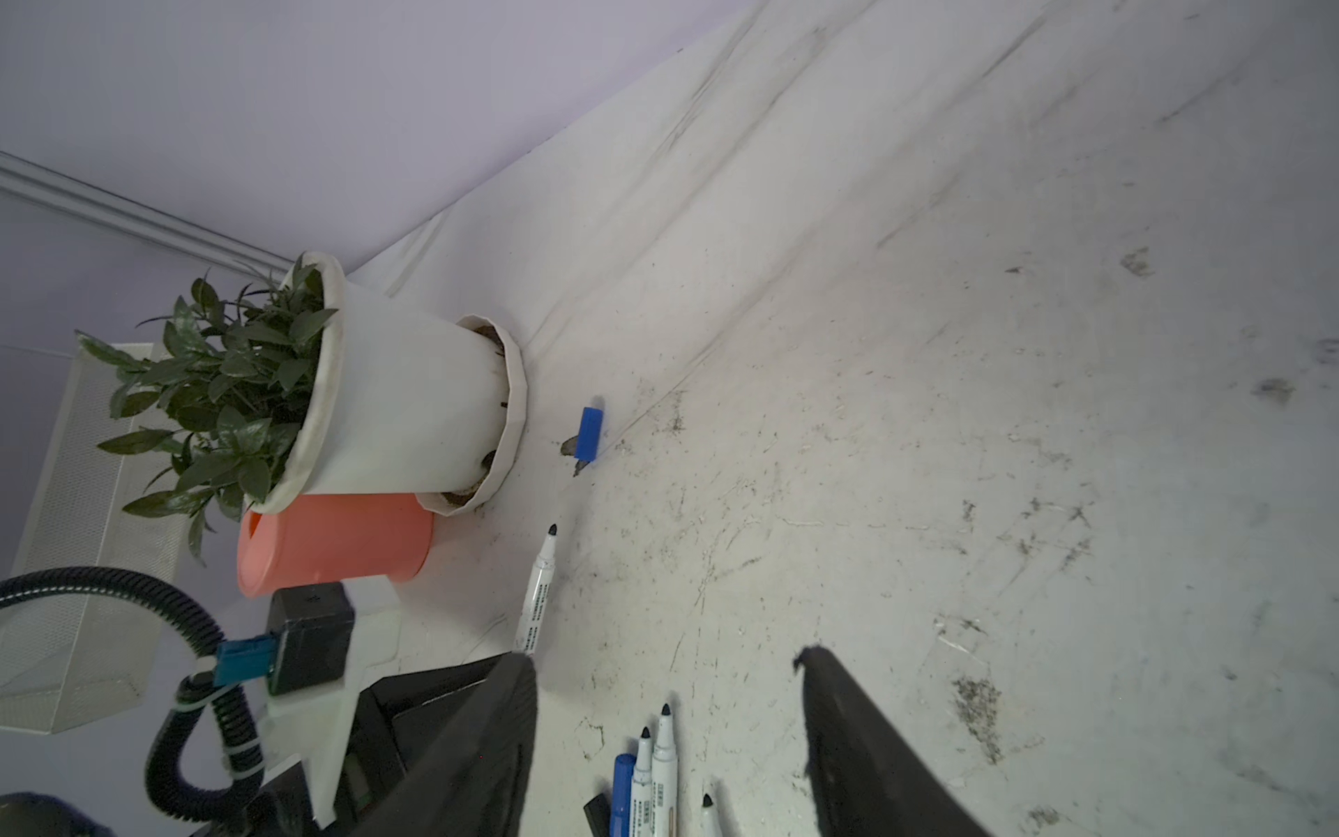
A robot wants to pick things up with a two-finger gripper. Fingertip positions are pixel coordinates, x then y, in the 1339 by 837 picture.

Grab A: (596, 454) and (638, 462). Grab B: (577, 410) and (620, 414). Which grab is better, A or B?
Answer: B

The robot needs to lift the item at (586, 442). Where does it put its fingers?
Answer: [[573, 425], [618, 437]]

